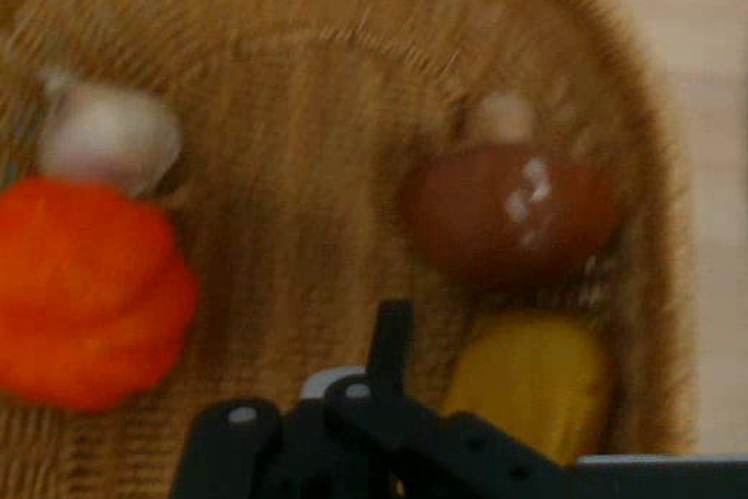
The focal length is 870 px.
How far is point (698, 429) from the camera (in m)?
0.34
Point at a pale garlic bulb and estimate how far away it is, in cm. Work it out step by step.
Position in the image: (108, 134)
Edges: (102, 182), (123, 88)
Span in pixels = √((123 − 102)² + (182 − 88)²) = 96 px
Real span ≈ 3.6 cm
Distance = focal length × real span / span in pixels = 870 × 3.6 / 96 = 32.6 cm
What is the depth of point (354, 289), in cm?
34.5
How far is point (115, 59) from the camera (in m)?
0.34
